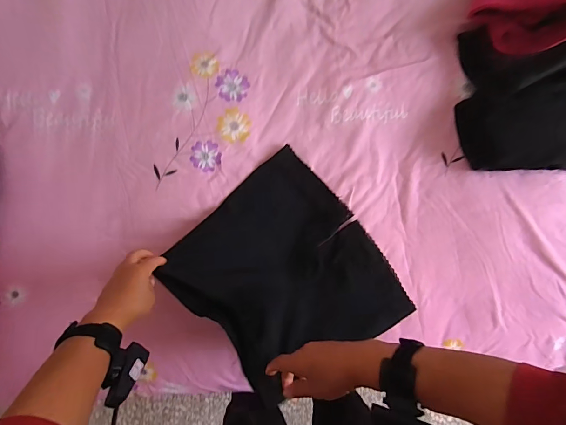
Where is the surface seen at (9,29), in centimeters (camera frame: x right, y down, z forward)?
(-54.8, -36.5, 69.6)

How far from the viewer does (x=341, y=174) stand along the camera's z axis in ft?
2.38

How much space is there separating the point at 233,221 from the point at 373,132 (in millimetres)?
351

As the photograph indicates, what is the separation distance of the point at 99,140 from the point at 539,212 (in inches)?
35.94

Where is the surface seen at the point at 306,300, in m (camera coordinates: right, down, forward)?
(0.045, 0.167, 0.662)

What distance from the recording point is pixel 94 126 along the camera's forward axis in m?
0.70

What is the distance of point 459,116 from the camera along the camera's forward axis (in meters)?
0.74

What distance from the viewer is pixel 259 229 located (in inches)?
26.65

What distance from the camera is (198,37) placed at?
0.72 meters

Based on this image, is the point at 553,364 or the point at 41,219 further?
the point at 553,364

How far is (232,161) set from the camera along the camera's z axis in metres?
0.71

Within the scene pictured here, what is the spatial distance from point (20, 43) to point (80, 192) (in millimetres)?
323

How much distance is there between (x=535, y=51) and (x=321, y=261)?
583 millimetres

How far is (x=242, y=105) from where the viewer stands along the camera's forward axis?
715mm

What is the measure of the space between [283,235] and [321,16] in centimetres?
47.7

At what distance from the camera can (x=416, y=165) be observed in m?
0.74

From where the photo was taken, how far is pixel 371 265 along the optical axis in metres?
0.70

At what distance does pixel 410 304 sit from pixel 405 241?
0.410 feet

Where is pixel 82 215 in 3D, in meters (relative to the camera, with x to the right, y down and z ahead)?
(-0.396, 0.007, 0.688)

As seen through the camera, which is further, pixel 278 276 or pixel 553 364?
pixel 553 364
